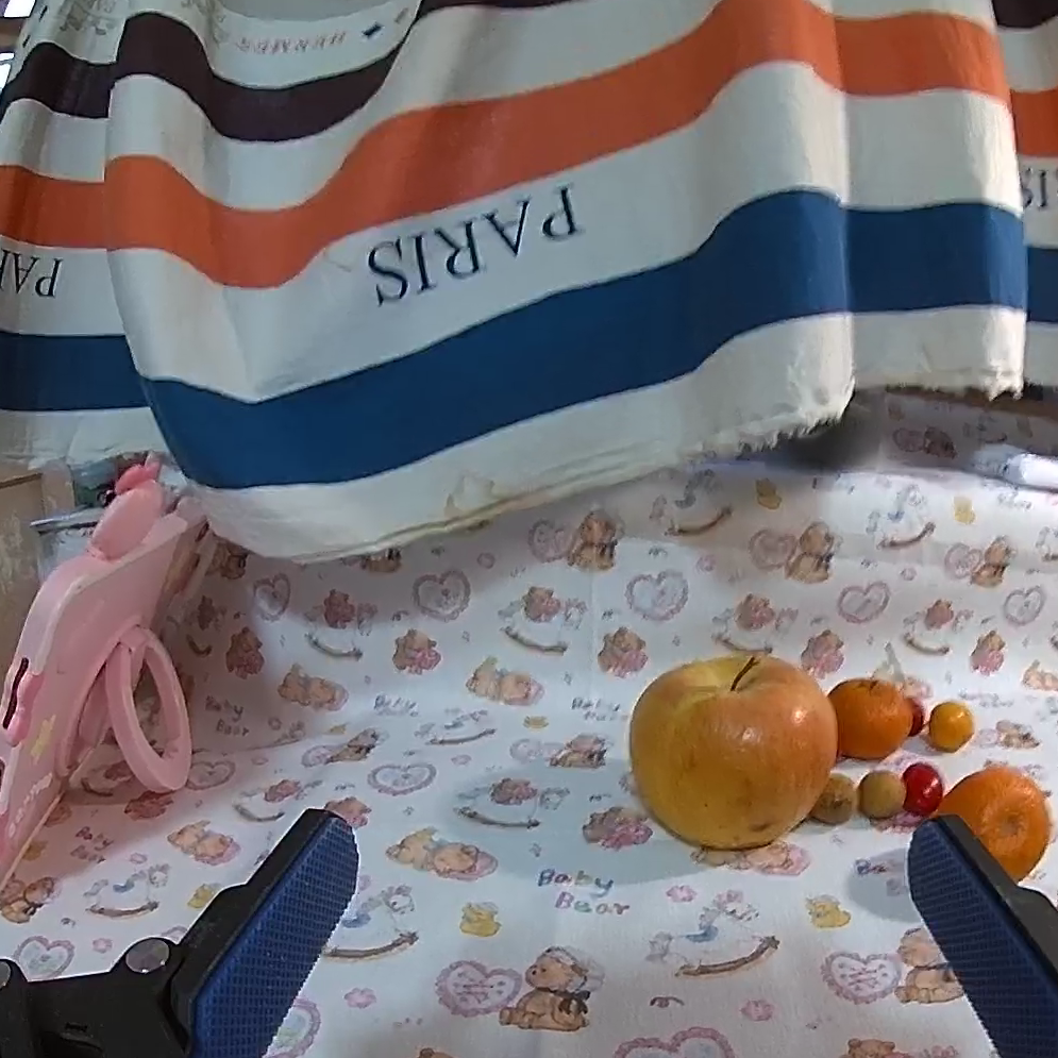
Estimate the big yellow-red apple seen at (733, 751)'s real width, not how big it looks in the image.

8.8 centimeters, roughly.

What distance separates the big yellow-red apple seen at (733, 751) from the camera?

The depth is 24.5 centimeters.

